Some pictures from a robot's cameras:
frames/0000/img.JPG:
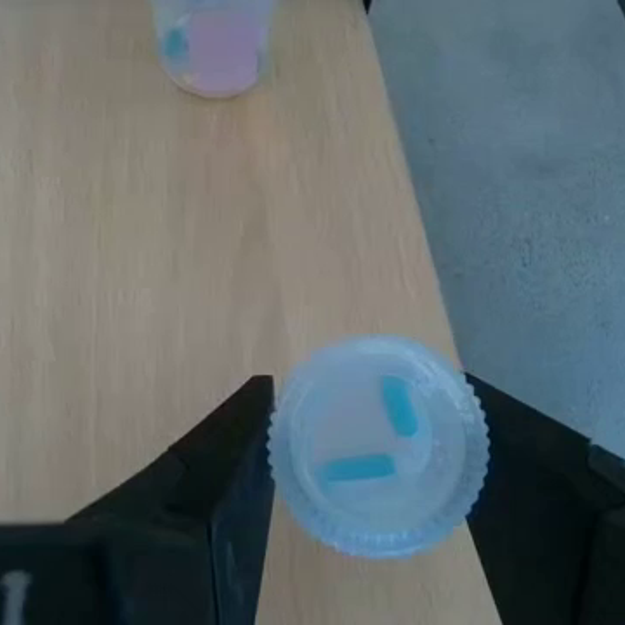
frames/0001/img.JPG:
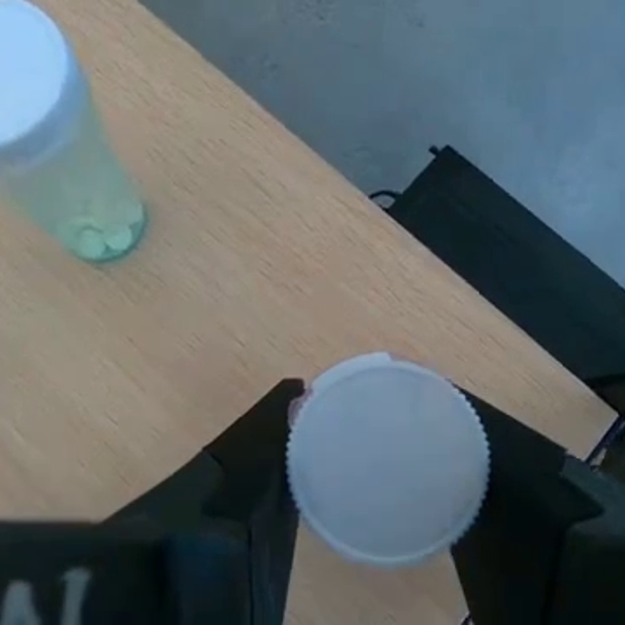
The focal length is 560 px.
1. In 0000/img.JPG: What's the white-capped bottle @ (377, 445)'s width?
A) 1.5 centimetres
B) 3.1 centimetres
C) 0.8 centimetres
B
